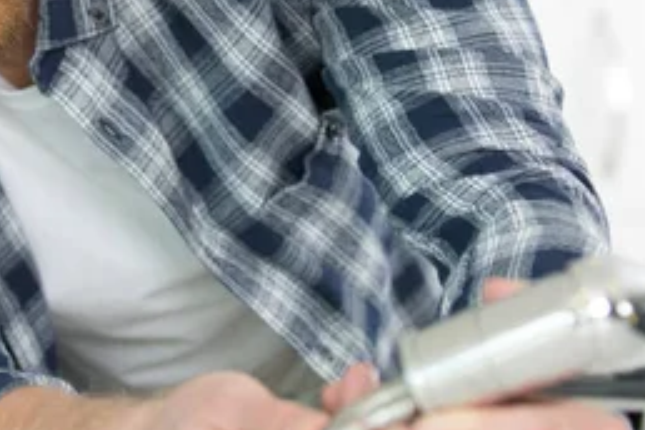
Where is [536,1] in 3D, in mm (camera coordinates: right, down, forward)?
(287, -288, 2716)

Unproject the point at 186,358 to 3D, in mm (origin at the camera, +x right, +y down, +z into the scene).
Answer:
(-99, 104, 1460)

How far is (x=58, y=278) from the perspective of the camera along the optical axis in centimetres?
141

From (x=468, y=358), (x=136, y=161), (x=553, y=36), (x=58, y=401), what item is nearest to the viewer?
(x=468, y=358)

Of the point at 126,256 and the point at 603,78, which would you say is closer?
the point at 126,256

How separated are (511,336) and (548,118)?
0.47 meters

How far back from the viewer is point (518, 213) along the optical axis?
1.02 metres

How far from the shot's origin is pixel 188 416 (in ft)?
2.66

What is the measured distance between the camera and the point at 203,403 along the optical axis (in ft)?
2.66

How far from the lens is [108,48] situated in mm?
1337

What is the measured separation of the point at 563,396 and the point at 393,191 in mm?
414

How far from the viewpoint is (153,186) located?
52.1 inches

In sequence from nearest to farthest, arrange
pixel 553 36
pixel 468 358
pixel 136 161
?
pixel 468 358
pixel 136 161
pixel 553 36

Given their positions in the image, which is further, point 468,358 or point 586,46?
point 586,46

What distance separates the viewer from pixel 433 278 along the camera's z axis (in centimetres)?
150

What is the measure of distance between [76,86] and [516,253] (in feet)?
1.42

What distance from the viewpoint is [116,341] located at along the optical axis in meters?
1.46

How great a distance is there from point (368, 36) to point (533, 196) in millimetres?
211

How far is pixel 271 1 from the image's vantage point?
133cm

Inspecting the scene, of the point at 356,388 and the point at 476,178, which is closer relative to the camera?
the point at 356,388

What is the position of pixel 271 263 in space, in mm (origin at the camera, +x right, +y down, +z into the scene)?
(-34, 33, 1354)

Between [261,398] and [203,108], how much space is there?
0.60 metres

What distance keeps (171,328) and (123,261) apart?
68 mm
